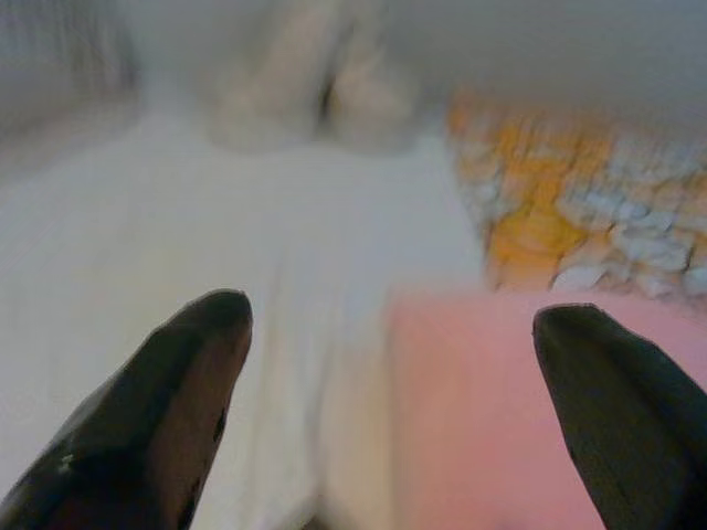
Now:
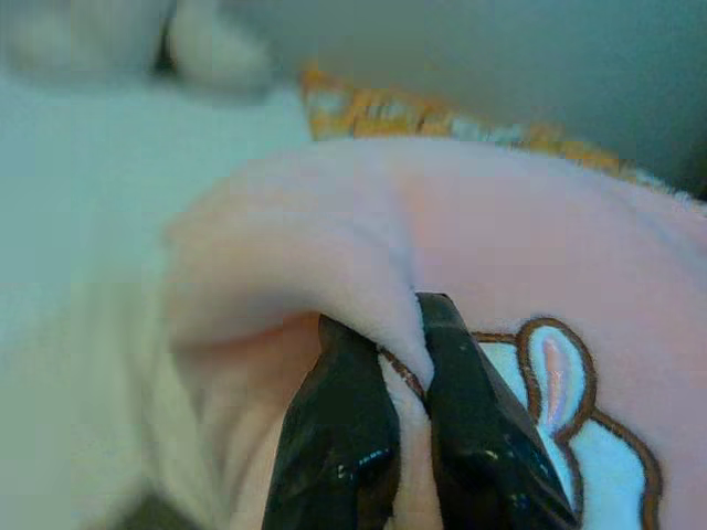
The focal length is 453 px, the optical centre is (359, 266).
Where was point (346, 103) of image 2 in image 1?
[493, 142]
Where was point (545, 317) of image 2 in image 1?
out of view
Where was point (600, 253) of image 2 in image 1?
out of view
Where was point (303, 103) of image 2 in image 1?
[449, 146]
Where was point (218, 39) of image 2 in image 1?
[374, 89]
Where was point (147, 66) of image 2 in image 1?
[312, 116]
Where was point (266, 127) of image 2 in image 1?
[414, 169]
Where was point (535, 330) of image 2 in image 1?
out of view
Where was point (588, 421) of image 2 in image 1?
out of view
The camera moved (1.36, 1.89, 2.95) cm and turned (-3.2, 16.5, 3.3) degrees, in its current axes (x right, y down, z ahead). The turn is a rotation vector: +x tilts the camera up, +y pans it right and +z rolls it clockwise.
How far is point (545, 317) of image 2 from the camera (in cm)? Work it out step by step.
In image 1: out of view, so can't triangulate
Estimated depth ≈ 11.2 cm
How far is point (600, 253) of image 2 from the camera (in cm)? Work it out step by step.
In image 1: out of view, so can't triangulate
Estimated depth ≈ 13.1 cm
